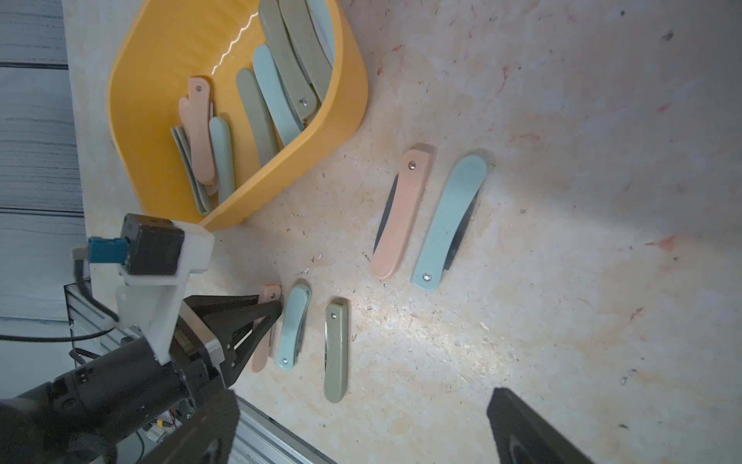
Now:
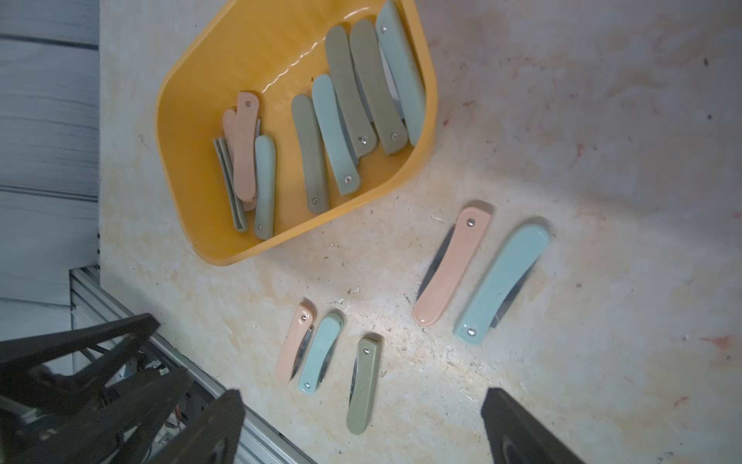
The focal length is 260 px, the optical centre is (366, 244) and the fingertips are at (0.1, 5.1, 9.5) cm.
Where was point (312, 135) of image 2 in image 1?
[257, 106]
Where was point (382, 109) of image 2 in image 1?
[316, 68]
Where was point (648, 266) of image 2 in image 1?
[585, 178]
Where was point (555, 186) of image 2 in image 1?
[487, 114]
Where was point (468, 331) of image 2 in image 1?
[424, 277]
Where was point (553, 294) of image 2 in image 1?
[500, 225]
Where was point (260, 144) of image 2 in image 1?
[214, 126]
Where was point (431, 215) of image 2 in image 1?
[377, 168]
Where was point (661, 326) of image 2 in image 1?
[606, 238]
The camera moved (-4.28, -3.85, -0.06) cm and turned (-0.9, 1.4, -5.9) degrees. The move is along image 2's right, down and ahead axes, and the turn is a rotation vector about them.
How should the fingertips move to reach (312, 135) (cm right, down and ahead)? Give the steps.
In image 1: (257, 106)
Lens distortion: small
With the camera's turn undone = (257, 106) rotated by (0.9, -1.4, 5.9) degrees = (264, 88)
Parallax in x = 264 - 312 = -48 px
Pixels from centre = 264 - 366 = -102 px
Depth = (focal length × move right - pixels from centre × move ahead) / parallax = (260 × (-4.28) - (-102) × (-0.06)) / (-48) = (-1112.8 - 6.12) / (-48) = -1118.92 / (-48) = 23.3 cm
Right of the camera ≈ -4.8 cm
Down from the camera ≈ -9.2 cm
Offset = (right, down, depth) - fingertips = (-4.8, -9.2, 23.3) - (0.1, 5.1, 9.5) = (-4.9, -14.3, 13.8) cm
Would the fingertips close on that exact spot? no
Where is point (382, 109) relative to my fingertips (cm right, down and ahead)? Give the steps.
In image 1: (316, 68)
Lens distortion: small
With the camera's turn undone = (316, 68) rotated by (0.9, -1.4, 5.9) degrees = (328, 57)
Parallax in x = 328 - 382 = -54 px
Pixels from centre = 328 - 366 = -38 px
Depth = (focal length × move right - pixels from centre × move ahead) / parallax = (260 × (-4.28) - (-38) × (-0.06)) / (-54) = (-1112.8 - 2.28) / (-54) = -1115.08 / (-54) = 20.6 cm
Right of the camera ≈ 1.3 cm
Down from the camera ≈ -10.0 cm
Offset = (right, down, depth) - fingertips = (1.3, -10.0, 20.6) - (0.1, 5.1, 9.5) = (1.2, -15.1, 11.1) cm
Would the fingertips close on that exact spot? no
